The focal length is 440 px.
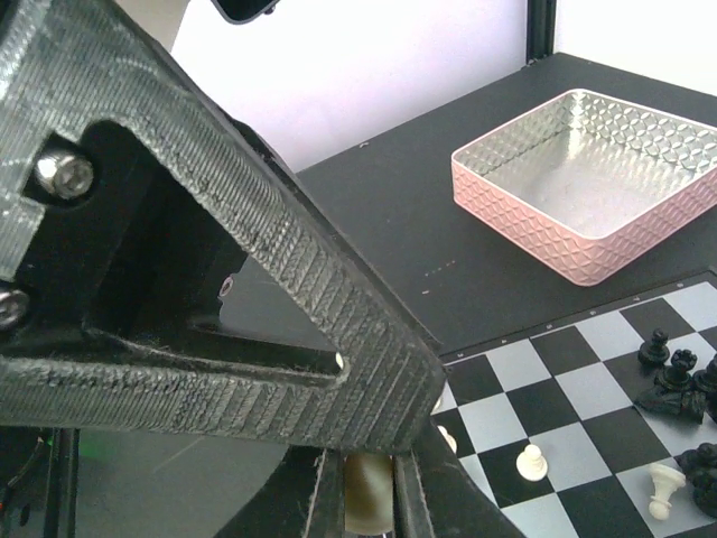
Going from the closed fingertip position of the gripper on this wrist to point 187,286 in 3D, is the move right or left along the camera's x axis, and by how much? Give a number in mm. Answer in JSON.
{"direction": "left", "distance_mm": 43}

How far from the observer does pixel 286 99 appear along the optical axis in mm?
586

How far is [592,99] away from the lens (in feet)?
1.460

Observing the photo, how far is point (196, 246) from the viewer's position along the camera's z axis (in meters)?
0.103

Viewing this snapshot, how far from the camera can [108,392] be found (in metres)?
0.061

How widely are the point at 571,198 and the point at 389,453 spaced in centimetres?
40.1

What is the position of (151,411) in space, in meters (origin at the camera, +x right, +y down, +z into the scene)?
(-0.029, 0.020, 0.062)

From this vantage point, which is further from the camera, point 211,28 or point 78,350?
point 211,28

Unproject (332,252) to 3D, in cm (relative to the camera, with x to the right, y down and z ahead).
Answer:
(-0.3, -0.3, 6.3)

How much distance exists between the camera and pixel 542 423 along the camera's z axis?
258mm

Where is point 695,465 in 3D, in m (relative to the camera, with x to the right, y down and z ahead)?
(0.170, 0.097, 0.216)

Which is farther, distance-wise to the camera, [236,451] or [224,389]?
[236,451]

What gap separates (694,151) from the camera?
1.249 ft

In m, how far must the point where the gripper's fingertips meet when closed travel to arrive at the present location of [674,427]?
0.232

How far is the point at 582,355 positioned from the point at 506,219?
0.463 feet

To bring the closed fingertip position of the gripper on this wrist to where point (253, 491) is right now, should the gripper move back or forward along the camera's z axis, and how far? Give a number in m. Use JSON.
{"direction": "forward", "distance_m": 0.193}

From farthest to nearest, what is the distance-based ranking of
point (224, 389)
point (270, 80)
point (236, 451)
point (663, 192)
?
point (270, 80) → point (663, 192) → point (236, 451) → point (224, 389)

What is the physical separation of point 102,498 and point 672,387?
15.08 inches

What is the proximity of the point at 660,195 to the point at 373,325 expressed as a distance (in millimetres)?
419

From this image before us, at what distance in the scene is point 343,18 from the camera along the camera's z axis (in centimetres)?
55.6

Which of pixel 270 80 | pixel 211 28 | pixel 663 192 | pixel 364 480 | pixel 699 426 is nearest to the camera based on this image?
pixel 364 480

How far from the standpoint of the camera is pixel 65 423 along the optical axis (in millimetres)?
61

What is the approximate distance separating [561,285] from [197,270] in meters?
0.312

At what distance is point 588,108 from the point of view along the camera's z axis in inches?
17.88

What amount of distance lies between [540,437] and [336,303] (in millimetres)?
238

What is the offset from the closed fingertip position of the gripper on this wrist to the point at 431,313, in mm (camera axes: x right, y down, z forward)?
(60, 2, 261)
